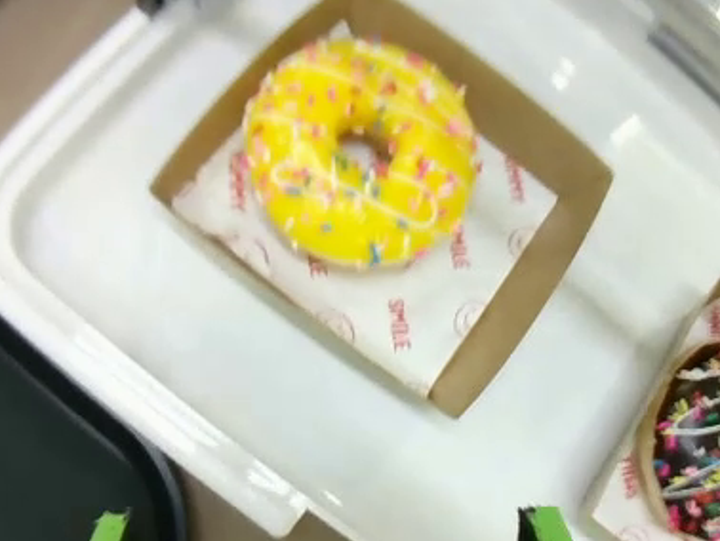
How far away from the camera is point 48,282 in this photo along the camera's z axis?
0.255 meters

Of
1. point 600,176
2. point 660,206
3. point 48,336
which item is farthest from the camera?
point 660,206

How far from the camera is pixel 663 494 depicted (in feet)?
0.847

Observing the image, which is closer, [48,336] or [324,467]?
[48,336]

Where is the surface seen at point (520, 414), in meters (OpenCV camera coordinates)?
(0.067, 0.060, 0.280)

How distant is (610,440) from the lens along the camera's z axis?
0.284 meters

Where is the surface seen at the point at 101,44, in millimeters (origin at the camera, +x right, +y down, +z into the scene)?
(-107, -94, 263)

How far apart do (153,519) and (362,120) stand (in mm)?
176

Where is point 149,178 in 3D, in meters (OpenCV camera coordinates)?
(-0.086, -0.038, 0.273)

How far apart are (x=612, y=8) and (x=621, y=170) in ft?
0.288

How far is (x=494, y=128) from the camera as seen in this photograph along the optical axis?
299 mm

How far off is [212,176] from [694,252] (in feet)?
0.756

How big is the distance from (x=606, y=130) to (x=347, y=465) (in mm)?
202

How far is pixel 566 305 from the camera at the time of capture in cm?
29.5

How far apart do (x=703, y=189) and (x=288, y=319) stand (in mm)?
221

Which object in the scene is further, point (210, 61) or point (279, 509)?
point (210, 61)

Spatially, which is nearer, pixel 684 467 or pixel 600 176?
pixel 684 467

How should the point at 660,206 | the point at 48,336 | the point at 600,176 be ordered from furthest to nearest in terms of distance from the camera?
the point at 660,206 → the point at 600,176 → the point at 48,336

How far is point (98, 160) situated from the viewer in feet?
0.885

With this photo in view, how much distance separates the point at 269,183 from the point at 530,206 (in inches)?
4.70

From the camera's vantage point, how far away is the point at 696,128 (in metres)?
0.334

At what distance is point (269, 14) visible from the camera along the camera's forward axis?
11.91 inches

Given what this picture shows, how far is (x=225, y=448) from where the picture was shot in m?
0.241
